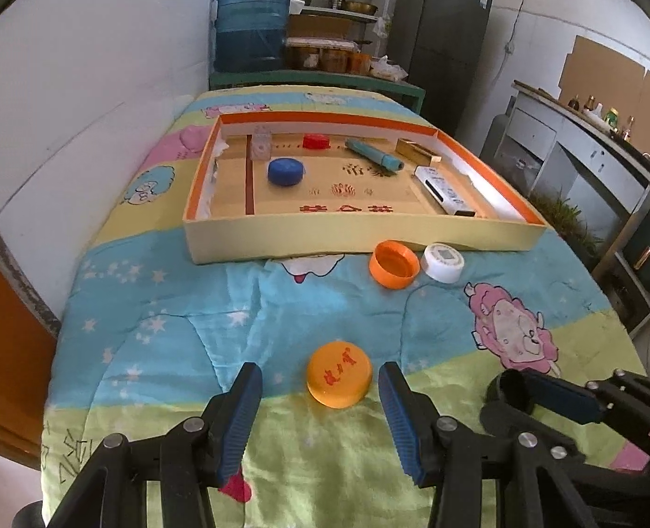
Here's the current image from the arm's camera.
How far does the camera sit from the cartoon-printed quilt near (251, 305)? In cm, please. About 14.9 cm from the camera.
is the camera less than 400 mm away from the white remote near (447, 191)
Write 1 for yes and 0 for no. 1
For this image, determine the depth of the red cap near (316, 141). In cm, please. I'd estimate 30.1 cm.
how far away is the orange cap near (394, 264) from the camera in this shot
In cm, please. Approximately 18.3 cm.
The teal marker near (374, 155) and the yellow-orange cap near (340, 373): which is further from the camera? My answer is the teal marker.
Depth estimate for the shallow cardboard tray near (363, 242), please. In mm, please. It's roughly 181 mm from the lens.
